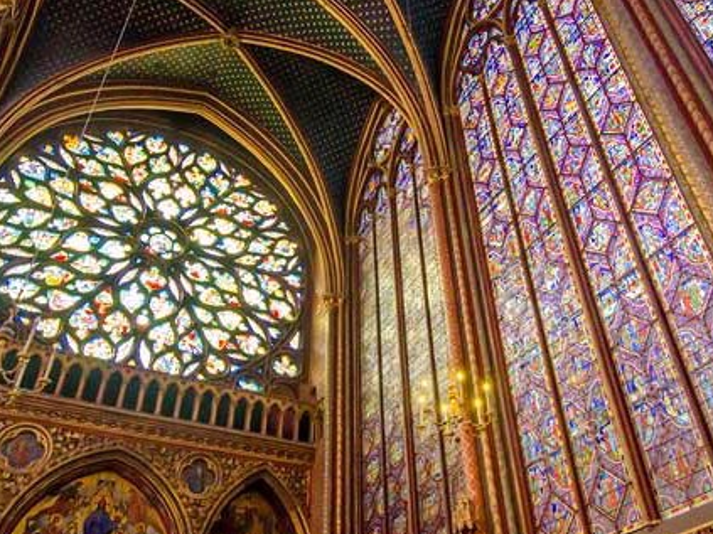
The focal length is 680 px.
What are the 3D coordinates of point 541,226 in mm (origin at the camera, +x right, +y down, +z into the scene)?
(2306, -498, 8350)

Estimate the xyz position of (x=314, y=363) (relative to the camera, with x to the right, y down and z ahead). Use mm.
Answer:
(-802, 1874, 13232)

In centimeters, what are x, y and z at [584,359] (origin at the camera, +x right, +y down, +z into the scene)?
(239, 97, 699)

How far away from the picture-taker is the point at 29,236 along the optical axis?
40.4ft

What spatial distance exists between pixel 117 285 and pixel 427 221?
568 cm

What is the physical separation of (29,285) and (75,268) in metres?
0.83

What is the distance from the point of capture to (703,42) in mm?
6710

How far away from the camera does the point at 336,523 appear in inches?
402

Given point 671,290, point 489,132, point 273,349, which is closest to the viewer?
point 671,290

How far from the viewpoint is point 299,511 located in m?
11.1

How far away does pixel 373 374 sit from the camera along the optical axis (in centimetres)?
1154

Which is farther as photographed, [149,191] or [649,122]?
[149,191]

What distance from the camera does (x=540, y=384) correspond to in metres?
7.51

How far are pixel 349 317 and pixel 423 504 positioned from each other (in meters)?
4.52

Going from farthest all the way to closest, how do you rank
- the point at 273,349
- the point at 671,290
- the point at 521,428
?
1. the point at 273,349
2. the point at 521,428
3. the point at 671,290

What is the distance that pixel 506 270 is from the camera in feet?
28.8

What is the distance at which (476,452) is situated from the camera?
7582mm

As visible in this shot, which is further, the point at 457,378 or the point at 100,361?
the point at 100,361

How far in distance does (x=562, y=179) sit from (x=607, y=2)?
6.79 ft

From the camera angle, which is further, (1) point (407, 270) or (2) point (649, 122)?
(1) point (407, 270)

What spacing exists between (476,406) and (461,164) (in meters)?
4.33

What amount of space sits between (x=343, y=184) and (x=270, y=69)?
9.12 feet

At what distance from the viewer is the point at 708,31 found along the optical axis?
22.1ft
